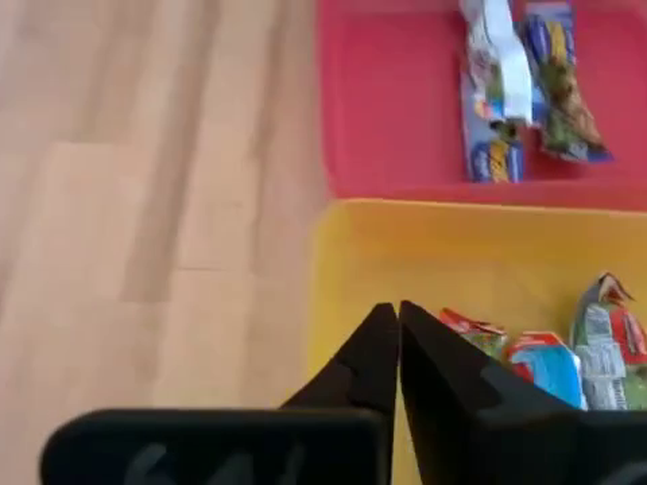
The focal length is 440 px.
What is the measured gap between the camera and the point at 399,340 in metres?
0.08

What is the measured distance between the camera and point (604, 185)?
252 mm

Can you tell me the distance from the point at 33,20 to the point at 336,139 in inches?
9.25

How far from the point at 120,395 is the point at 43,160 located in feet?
0.51

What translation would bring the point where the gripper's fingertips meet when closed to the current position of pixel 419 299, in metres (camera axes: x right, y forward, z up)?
(0.037, 0.139, -0.014)

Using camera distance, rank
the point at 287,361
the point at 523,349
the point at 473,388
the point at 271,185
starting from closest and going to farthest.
the point at 473,388
the point at 523,349
the point at 287,361
the point at 271,185

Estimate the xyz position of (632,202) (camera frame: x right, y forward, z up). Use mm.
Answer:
(189, 251, 24)

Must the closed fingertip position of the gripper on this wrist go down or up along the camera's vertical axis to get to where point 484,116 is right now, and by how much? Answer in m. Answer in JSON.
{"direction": "up", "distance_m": 0.090}

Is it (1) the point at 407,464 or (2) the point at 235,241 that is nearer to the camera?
(1) the point at 407,464

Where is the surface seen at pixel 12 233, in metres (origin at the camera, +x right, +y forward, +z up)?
(-0.185, 0.271, 0.005)

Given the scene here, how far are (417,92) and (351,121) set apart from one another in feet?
0.17

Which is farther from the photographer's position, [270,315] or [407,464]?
[270,315]

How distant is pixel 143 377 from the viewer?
9.54 inches

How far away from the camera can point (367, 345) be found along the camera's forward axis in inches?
3.11

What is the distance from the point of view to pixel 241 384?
0.24 m

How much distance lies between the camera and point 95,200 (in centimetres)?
27.6

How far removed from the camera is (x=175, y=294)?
0.26m

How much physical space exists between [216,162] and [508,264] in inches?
7.51

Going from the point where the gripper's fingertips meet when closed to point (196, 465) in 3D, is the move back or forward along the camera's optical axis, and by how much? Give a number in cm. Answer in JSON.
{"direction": "back", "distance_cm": 7.2}

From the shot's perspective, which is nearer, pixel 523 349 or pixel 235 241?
pixel 523 349

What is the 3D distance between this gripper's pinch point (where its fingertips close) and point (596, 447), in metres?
0.07

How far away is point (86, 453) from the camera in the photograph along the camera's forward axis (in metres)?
0.04

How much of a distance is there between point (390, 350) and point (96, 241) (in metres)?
0.24

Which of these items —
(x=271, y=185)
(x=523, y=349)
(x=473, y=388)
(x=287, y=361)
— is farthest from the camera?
(x=271, y=185)

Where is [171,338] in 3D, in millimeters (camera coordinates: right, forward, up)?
(-84, 248, -54)

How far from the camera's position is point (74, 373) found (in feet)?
0.80

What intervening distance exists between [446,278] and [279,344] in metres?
0.10
